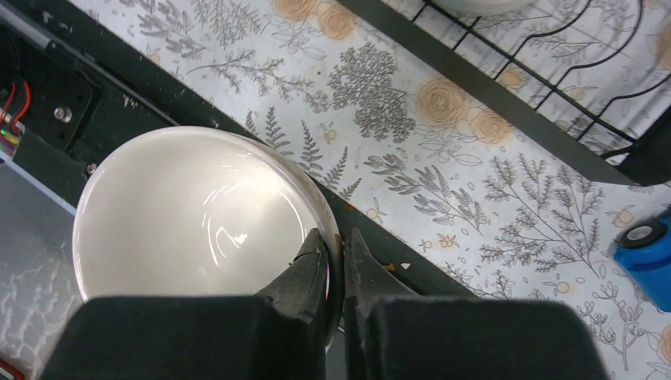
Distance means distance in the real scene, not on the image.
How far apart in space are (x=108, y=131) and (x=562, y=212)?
39.6 centimetres

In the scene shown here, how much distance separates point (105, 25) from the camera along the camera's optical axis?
306 millimetres

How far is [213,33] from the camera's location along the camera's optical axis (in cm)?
29.1

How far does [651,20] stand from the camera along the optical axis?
240 millimetres

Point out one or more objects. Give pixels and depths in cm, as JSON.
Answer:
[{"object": "white bowl", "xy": [190, 214], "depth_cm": 16.6}]

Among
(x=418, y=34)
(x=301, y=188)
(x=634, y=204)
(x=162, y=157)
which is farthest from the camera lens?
(x=634, y=204)

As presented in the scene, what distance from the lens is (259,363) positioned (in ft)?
0.102

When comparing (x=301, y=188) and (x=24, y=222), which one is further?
(x=24, y=222)

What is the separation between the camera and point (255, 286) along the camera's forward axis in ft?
0.567

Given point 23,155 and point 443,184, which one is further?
point 23,155

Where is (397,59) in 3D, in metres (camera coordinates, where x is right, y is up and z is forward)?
(0.046, 0.106, 0.269)

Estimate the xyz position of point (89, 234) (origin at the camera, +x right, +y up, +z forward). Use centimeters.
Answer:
(-10.4, -1.7, 14.1)

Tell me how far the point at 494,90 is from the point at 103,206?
213mm

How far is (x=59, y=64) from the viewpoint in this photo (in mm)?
309

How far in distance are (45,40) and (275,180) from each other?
32.2 centimetres

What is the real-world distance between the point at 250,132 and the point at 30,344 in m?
0.321

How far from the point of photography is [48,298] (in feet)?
1.115

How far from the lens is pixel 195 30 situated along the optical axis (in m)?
0.293
